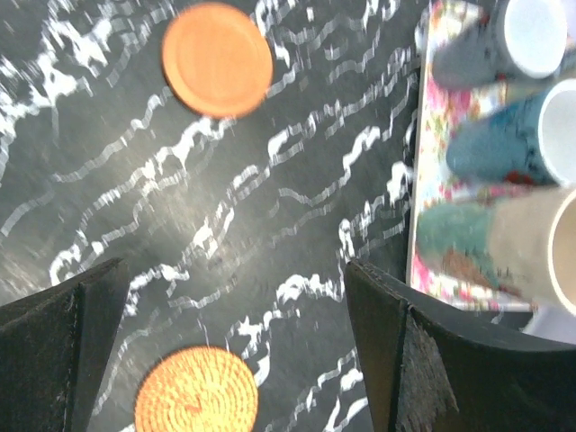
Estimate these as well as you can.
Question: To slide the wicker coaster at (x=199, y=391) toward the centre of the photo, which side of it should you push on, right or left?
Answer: left

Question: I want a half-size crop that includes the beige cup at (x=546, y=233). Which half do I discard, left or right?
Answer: left

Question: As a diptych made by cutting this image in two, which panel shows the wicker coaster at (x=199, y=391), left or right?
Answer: left

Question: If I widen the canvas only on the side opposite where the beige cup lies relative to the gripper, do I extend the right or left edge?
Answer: left

